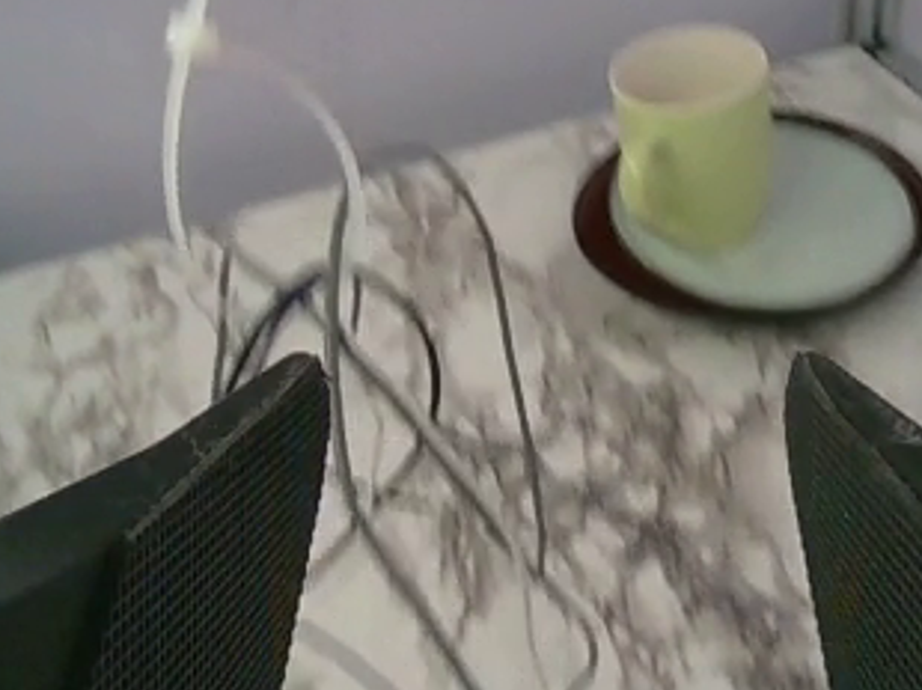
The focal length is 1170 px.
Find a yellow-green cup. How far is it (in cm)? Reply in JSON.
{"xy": [679, 75], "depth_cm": 63.7}
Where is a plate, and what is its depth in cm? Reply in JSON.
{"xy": [852, 209], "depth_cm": 66.1}
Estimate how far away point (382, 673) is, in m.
0.479
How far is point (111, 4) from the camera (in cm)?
70.6
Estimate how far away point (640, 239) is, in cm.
65.9
